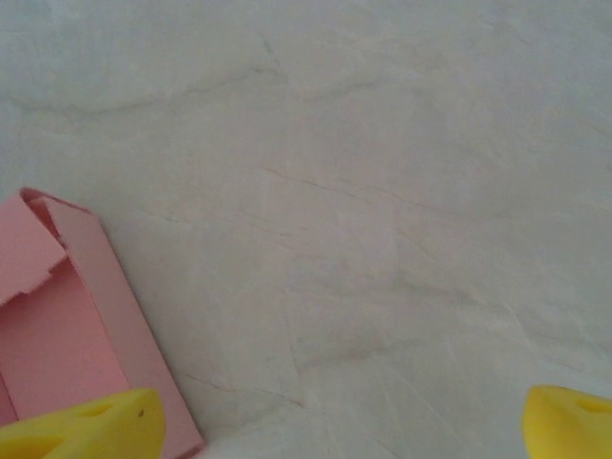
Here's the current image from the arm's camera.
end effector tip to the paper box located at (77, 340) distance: 214 millimetres
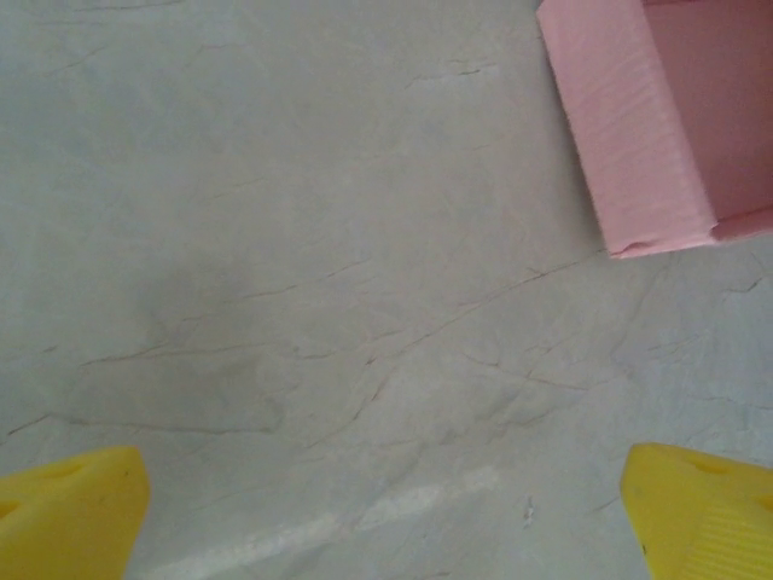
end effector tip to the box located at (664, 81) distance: 142 millimetres
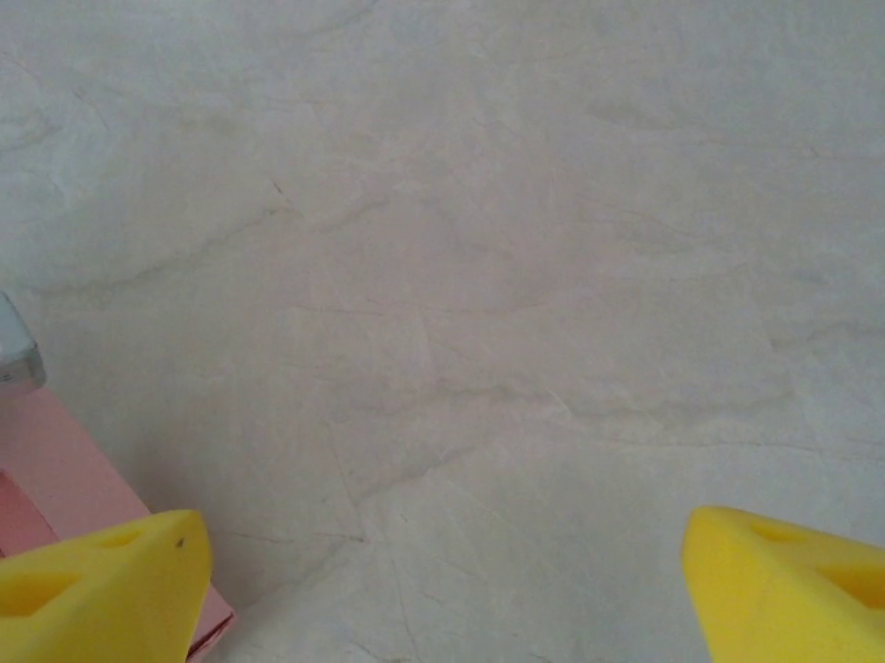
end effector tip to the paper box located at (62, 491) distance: 209 millimetres
